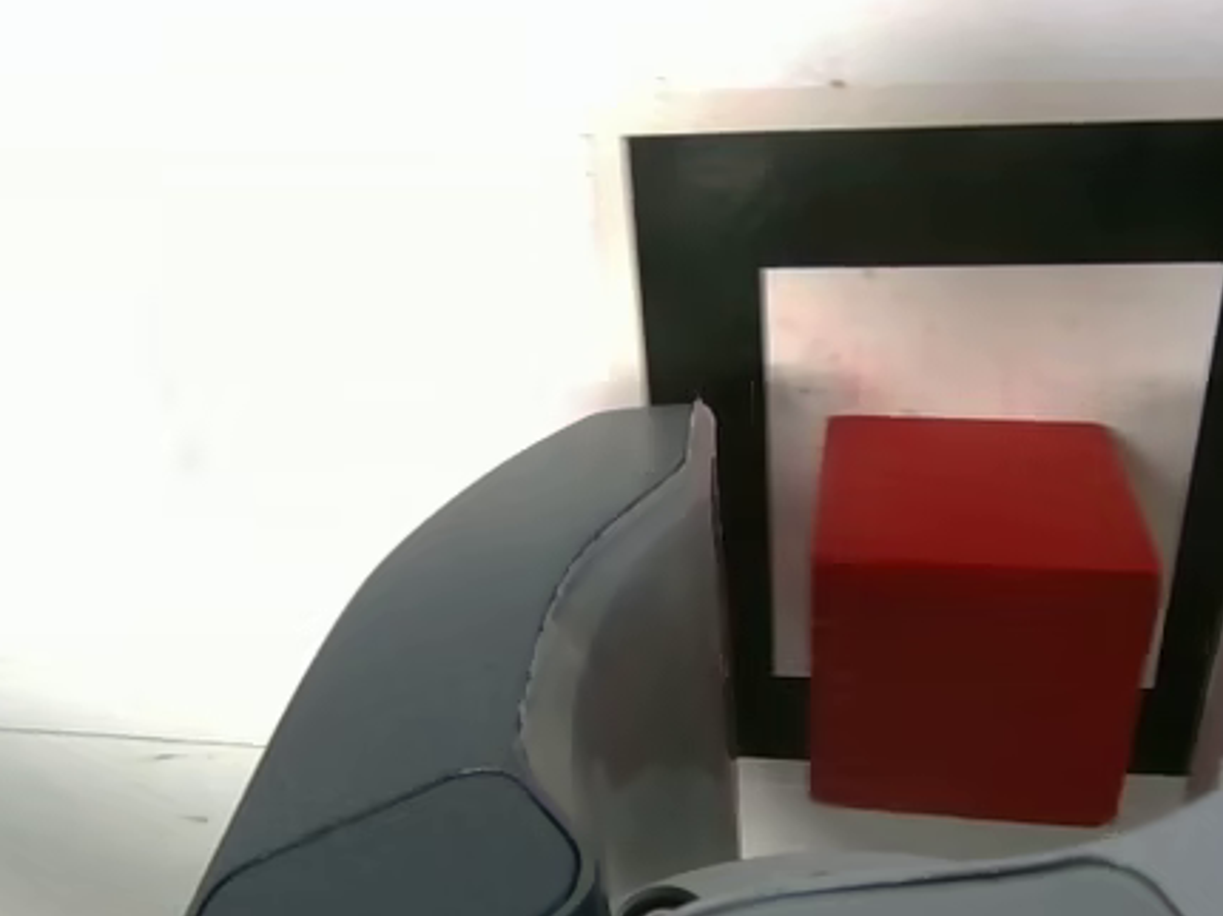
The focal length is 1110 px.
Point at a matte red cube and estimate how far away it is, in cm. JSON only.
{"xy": [982, 567], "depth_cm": 12.4}
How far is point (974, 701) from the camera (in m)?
0.132
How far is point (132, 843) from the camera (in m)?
0.232
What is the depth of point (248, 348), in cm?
17.1
